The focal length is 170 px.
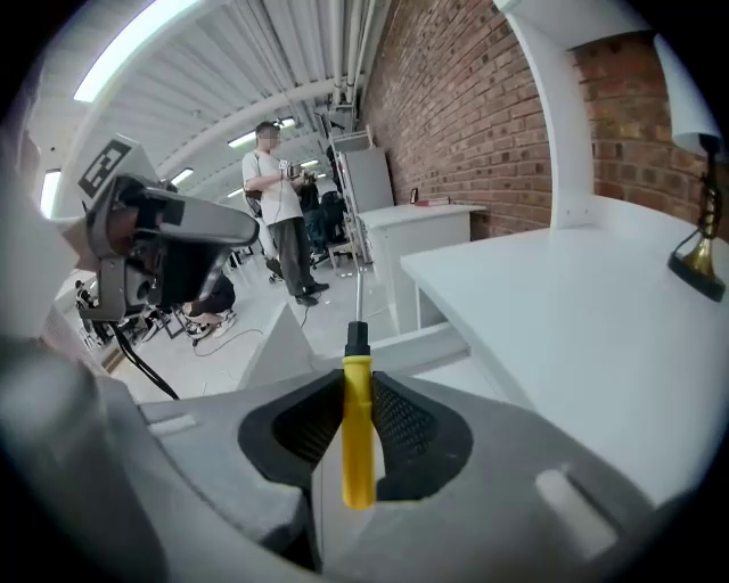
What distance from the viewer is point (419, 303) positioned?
27.1 centimetres

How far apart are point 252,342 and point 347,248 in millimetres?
1676

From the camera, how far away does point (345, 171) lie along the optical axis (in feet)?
6.046

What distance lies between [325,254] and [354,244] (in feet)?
2.359

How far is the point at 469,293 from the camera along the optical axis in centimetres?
13.6

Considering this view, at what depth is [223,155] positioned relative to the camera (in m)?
2.617

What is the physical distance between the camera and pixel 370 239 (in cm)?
162.0

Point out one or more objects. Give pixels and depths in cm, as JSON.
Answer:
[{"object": "screwdriver", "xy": [357, 421], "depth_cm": 9.5}, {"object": "person", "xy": [279, 204], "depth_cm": 127.4}]

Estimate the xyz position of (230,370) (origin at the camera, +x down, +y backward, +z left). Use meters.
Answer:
(0.696, -1.164, 1.095)

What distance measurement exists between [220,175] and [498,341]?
18.857 feet

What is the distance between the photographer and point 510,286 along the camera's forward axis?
5.06 inches

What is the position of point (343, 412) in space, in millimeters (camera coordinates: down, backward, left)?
(82, -98, 11)

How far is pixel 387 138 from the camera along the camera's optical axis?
165.2cm

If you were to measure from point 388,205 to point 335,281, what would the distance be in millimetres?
1198

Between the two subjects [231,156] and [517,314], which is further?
[231,156]

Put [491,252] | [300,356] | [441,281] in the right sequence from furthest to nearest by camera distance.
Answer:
[300,356], [491,252], [441,281]

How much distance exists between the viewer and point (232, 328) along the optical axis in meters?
1.711

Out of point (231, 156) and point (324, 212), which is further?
point (231, 156)
